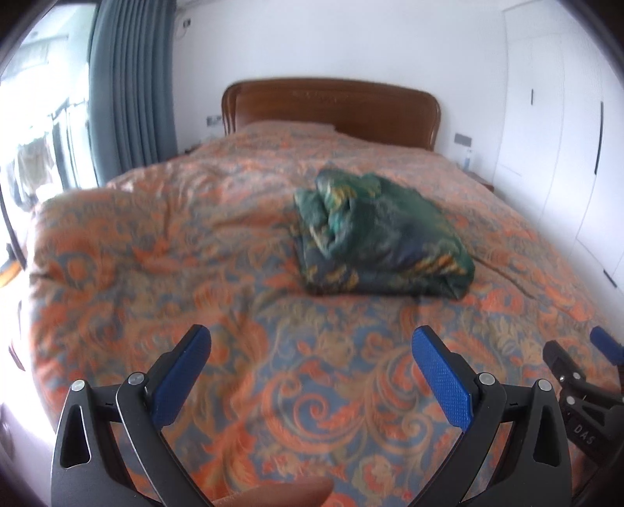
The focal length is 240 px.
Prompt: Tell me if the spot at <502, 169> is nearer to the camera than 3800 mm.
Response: Yes

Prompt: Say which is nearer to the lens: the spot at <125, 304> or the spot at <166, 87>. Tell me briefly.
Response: The spot at <125, 304> is closer.

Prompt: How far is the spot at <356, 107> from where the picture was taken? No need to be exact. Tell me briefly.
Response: Depth: 1556 mm.

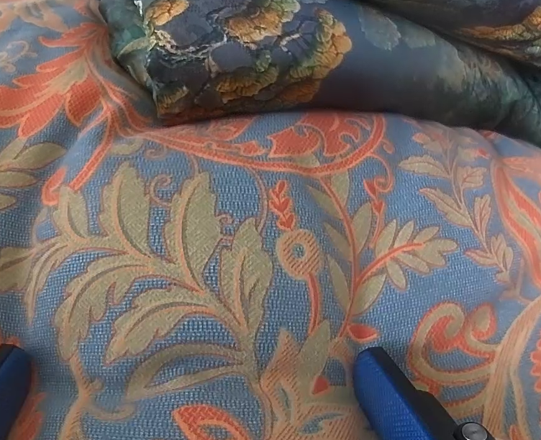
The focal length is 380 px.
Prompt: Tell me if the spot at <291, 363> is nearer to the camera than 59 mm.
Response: No

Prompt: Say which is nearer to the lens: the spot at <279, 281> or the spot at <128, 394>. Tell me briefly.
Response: The spot at <128, 394> is closer.

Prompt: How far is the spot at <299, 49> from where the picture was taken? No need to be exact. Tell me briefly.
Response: Depth: 125 mm.

